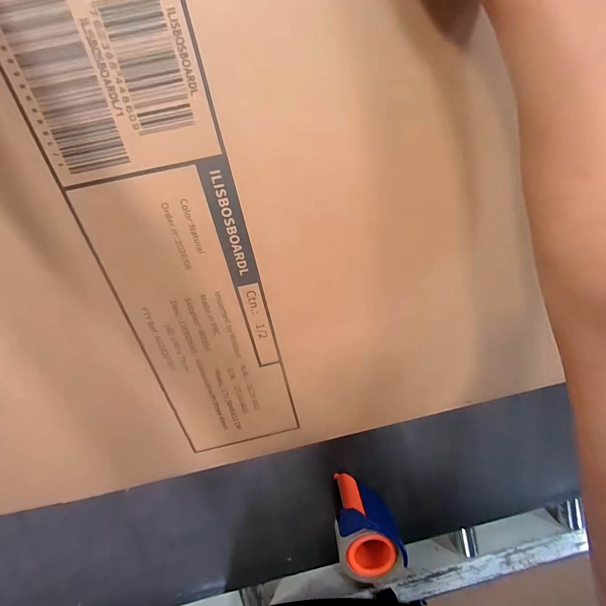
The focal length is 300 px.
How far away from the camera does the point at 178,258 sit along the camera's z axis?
0.250 metres

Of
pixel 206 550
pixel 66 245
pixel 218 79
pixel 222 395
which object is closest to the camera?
pixel 218 79

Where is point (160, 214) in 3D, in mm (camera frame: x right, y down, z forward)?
(-110, -68, 234)

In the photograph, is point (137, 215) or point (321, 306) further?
point (321, 306)

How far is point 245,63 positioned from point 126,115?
0.088 metres

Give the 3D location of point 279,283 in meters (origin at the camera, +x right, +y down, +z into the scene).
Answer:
(-0.021, -0.018, 0.271)

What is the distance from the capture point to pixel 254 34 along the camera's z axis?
197 mm

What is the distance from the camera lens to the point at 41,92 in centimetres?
19.8

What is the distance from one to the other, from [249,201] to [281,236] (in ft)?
0.128

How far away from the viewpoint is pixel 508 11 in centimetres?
15.4

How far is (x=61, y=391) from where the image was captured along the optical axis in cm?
29.8

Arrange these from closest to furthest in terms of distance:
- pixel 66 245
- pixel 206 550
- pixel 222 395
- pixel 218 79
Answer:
pixel 218 79 → pixel 66 245 → pixel 222 395 → pixel 206 550

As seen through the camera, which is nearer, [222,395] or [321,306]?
[321,306]

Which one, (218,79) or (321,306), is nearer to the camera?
(218,79)

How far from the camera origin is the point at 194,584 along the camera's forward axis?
0.522 m

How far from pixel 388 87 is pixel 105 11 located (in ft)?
0.617

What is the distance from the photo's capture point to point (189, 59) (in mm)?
195

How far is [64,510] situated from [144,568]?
171 mm

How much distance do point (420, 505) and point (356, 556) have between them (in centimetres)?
14.0

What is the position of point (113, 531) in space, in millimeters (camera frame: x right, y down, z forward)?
(-319, 384, 508)

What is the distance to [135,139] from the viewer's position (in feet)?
0.693

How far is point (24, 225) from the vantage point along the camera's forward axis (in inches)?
8.80
